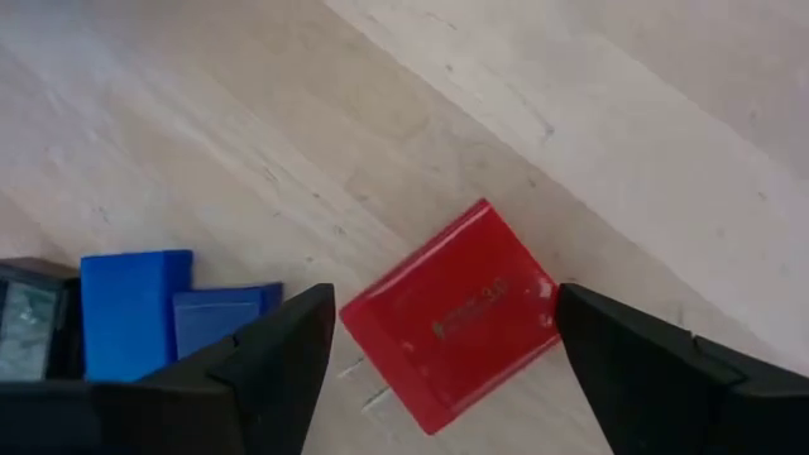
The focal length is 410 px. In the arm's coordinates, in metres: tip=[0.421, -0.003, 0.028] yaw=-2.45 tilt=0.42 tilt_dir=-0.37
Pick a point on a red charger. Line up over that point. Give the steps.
Red charger: at (450, 314)
Where the gripper would land: (446, 299)
Gap right in the picture ≈ 0.002 m
Gap up in the picture ≈ -0.003 m
Picture right, in the arm's axes = (cos(yaw), sin(yaw)) = (cos(-2.45), sin(-2.45)) = (-0.770, -0.638)
Picture up, in the arm's axes = (-sin(yaw), cos(yaw)) = (0.638, -0.770)
Move = gap right × picture right + gap up × picture up = 0.002 × (-0.770, -0.638) + (-0.003) × (0.638, -0.770) = (-0.003, 0.001) m
Goal = tip + move = (0.421, -0.003) + (-0.003, 0.001) = (0.418, -0.002) m
Length of the move = √((-0.003)² + 0.001²) = 0.003 m
Lined up before the move (within 0.02 m)? 0.003 < 0.02, so yes
